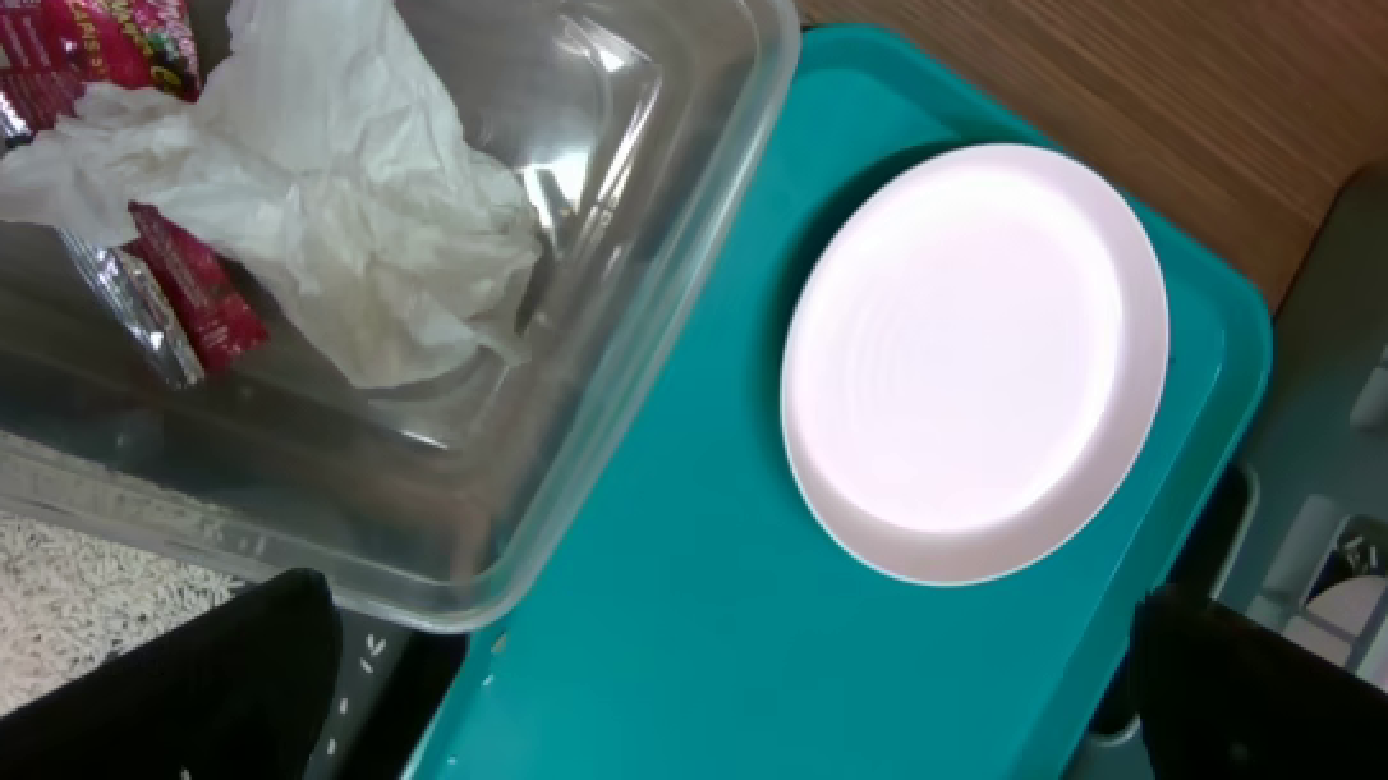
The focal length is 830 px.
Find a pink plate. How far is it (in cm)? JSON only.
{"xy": [977, 336], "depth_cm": 35.7}
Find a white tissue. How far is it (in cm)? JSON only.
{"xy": [318, 170], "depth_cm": 24.1}
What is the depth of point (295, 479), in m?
0.278
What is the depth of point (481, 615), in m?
0.208
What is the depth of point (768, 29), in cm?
20.7
